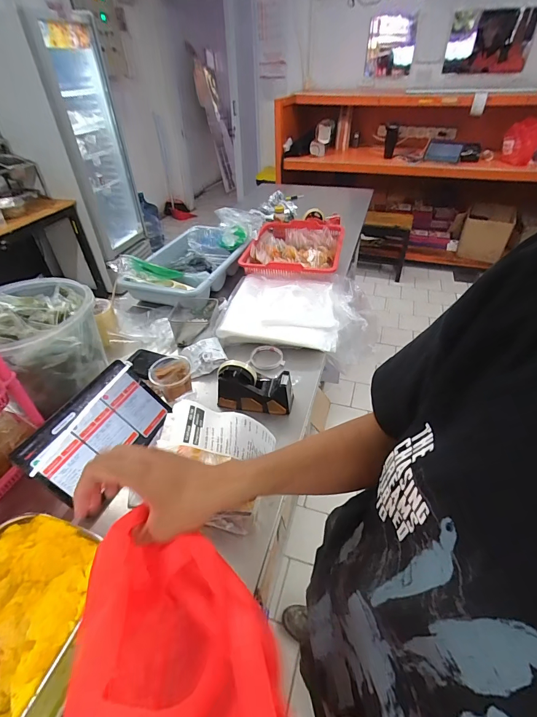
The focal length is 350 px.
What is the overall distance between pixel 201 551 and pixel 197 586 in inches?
1.05

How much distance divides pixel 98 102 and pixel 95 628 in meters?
2.600

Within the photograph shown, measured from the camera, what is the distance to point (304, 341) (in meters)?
0.910

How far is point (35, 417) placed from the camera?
64.0 centimetres

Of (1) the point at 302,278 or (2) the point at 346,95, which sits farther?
(2) the point at 346,95

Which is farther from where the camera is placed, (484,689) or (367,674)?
(367,674)

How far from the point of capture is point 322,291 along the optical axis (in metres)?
1.015

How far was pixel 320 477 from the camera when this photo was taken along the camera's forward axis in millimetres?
381

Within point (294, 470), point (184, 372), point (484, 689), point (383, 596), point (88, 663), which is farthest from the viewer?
point (184, 372)

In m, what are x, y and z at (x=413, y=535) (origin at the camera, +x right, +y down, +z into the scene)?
(0.120, 0.146, 0.285)

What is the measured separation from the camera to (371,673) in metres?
0.298

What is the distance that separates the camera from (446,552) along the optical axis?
0.239 metres

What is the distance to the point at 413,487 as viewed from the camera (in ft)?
0.905

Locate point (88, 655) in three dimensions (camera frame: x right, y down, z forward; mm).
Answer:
(-127, 210, 244)

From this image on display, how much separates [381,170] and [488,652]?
9.061 ft

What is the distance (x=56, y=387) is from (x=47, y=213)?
80.78 inches

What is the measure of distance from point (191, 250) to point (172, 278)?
282 millimetres

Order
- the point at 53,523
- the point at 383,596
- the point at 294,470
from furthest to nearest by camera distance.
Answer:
the point at 53,523 → the point at 294,470 → the point at 383,596

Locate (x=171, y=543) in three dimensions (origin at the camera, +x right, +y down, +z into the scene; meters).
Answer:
(-0.090, 0.172, 0.320)

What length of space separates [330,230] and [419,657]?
1.326m

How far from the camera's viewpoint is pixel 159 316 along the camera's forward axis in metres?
1.036

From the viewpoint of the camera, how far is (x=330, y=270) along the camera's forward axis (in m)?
1.072

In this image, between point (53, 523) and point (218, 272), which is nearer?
point (53, 523)
